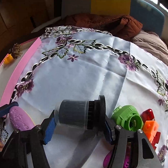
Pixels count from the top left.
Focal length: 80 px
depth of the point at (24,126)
7.7 cm
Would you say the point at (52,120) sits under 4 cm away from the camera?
nope
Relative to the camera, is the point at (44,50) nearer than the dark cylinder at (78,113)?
nope
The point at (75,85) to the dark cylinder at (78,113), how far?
6.9 cm
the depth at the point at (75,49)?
20.5 cm
